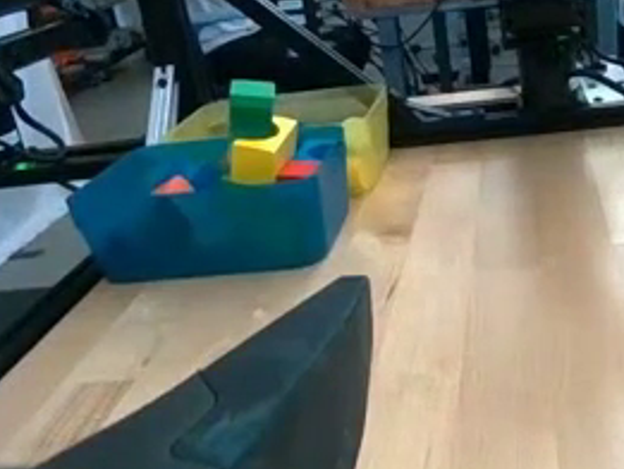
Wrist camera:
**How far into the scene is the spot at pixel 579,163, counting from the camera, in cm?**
58.6 cm or so.

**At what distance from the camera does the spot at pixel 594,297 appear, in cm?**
It's roughly 41.2 cm from the lens.

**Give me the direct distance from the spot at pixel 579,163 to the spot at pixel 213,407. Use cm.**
Best guess: 56.4 cm.

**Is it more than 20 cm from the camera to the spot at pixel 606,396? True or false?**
True.

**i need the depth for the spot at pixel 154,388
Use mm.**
It's about 430 mm away.

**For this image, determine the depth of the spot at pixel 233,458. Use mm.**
The camera is 63 mm from the spot at pixel 233,458.

